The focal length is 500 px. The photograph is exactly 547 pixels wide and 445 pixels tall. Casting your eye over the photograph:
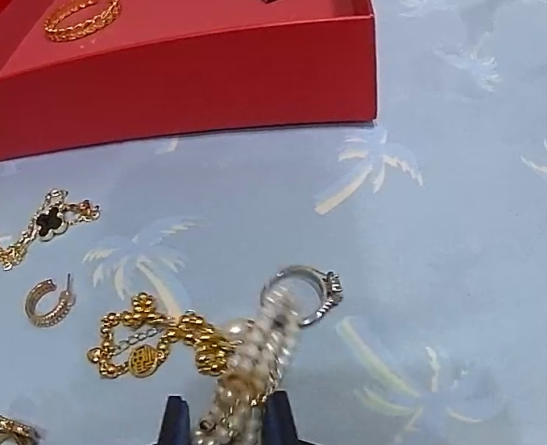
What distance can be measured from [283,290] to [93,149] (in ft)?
0.404

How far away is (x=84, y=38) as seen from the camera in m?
0.300

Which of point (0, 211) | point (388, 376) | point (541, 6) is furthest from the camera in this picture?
point (541, 6)

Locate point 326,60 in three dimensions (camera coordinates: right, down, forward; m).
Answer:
(0.021, -0.061, 0.181)

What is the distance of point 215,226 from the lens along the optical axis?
177mm

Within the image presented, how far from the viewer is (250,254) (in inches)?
6.54

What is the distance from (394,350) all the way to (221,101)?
120 millimetres

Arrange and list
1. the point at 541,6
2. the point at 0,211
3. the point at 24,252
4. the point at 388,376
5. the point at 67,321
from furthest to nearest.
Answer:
the point at 541,6
the point at 0,211
the point at 24,252
the point at 67,321
the point at 388,376

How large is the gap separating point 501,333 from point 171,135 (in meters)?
0.158

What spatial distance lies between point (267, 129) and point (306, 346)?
10.6cm

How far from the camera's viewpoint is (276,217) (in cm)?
17.7

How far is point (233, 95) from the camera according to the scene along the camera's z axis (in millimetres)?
197

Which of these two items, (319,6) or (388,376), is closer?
(388,376)

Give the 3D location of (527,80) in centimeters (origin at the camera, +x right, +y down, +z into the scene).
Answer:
(13.1, -7.6, 22.7)

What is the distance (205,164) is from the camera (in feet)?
0.665

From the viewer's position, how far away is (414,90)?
225 mm

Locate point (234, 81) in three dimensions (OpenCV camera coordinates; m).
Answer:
(-0.014, -0.056, 0.191)

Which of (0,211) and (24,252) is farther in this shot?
(0,211)

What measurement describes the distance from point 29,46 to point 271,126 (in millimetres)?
218

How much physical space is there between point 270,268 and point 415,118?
10.0cm

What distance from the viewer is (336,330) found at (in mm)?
142

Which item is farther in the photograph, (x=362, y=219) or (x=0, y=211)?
(x=0, y=211)

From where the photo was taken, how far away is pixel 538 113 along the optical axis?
20.7 cm
